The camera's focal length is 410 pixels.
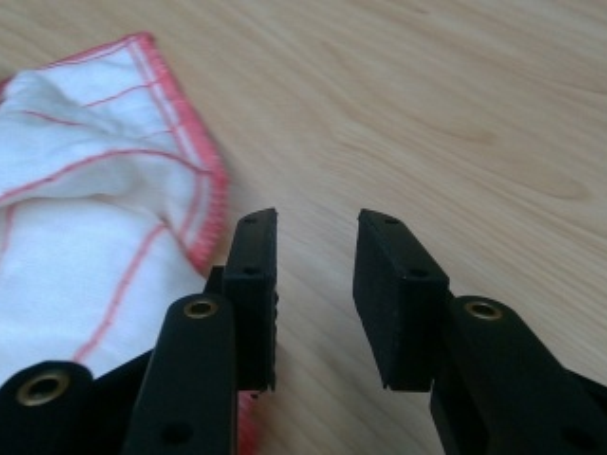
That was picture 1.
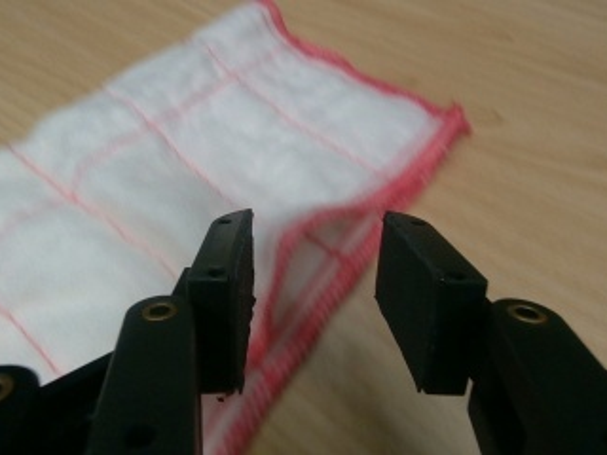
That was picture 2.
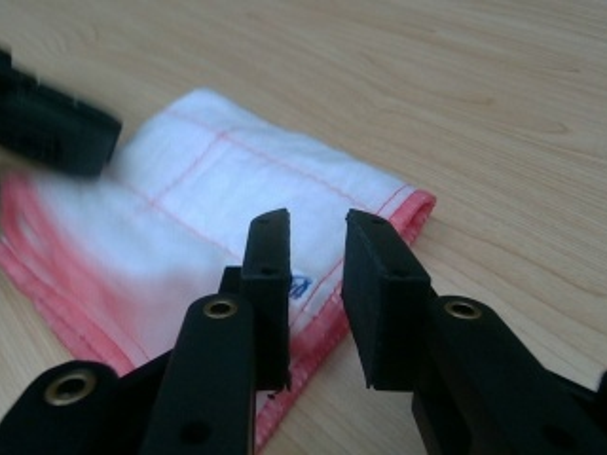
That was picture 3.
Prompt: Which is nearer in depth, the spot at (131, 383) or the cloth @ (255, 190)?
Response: The spot at (131, 383)

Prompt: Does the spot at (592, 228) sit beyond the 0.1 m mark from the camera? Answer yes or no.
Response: Yes

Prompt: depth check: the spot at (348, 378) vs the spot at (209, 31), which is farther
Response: The spot at (209, 31)

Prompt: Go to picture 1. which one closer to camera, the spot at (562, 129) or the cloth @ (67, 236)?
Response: The cloth @ (67, 236)

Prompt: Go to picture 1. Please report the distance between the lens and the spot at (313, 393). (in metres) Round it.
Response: 0.13 m

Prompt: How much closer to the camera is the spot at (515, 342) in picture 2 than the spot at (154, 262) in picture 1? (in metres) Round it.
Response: 0.07 m

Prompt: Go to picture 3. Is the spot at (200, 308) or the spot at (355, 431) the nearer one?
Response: The spot at (200, 308)

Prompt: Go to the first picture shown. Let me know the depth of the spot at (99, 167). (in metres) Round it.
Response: 0.14 m

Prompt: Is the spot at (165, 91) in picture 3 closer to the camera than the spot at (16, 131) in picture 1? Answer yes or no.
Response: No

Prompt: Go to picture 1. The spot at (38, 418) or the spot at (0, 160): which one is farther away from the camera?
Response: The spot at (0, 160)

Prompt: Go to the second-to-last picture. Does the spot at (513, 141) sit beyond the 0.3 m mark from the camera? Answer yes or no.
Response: No

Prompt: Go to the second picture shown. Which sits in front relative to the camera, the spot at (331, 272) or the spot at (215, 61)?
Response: The spot at (331, 272)

